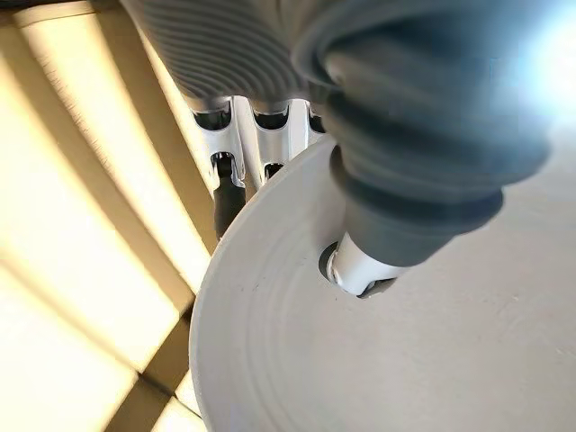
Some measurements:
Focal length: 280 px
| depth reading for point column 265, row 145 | 158 millimetres. |
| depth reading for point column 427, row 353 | 136 millimetres. |
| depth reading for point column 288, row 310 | 136 millimetres. |
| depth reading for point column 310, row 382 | 141 millimetres. |
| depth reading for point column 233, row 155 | 147 millimetres. |
